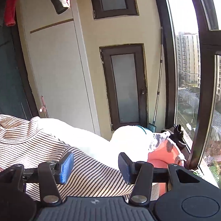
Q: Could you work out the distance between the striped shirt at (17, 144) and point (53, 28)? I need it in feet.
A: Around 4.8ft.
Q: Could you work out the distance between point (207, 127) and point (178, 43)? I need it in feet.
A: Around 2.7ft.
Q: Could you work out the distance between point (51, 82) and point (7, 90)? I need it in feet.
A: Around 1.6ft.
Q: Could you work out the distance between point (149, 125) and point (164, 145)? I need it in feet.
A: Around 1.3ft.
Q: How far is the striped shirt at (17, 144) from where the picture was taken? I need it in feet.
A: It's roughly 0.7ft from the lens.
